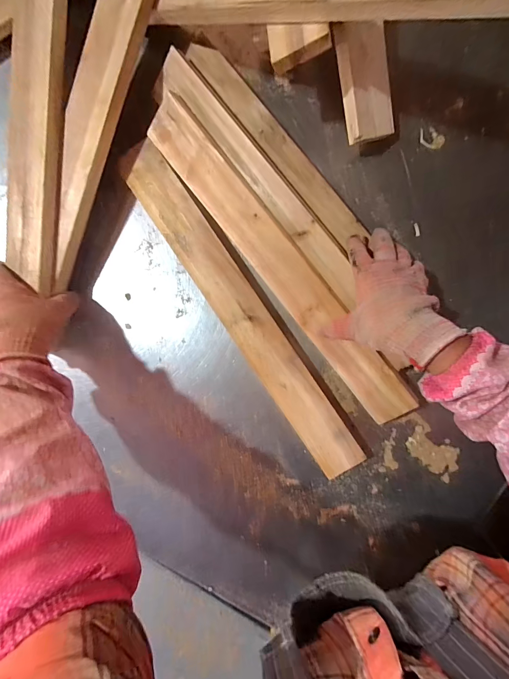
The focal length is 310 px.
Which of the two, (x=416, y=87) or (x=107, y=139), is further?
(x=416, y=87)

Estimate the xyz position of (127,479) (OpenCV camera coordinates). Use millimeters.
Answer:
(-181, 200, 442)

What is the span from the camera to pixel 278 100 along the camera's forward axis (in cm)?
41.3

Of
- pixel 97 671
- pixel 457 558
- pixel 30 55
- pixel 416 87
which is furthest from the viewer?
pixel 416 87

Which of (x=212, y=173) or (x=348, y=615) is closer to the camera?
(x=348, y=615)

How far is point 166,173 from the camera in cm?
40.3

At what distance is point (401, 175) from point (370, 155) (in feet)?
0.157

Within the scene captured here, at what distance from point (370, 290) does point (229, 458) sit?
0.295 metres

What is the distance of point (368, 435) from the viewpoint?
433mm

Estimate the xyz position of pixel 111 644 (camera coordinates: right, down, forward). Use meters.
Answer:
(-0.087, 0.185, 0.189)

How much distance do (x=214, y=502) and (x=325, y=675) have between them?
25.0 centimetres

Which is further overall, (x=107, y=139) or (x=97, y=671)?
(x=107, y=139)

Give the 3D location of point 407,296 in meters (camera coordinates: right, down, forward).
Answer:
(0.161, -0.046, 0.327)

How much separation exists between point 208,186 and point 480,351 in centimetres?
35.2

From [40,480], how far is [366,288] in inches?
13.84

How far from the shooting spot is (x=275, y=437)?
43.7 centimetres

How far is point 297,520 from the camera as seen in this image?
446mm

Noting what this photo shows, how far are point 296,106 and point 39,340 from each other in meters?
0.437

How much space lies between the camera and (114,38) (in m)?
0.348

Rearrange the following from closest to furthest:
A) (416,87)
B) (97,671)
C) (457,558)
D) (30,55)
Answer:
(97,671) < (457,558) < (30,55) < (416,87)

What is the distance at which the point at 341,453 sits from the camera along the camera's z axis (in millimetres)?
414

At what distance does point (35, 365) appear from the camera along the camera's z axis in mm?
314

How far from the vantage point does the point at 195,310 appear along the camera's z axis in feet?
1.419
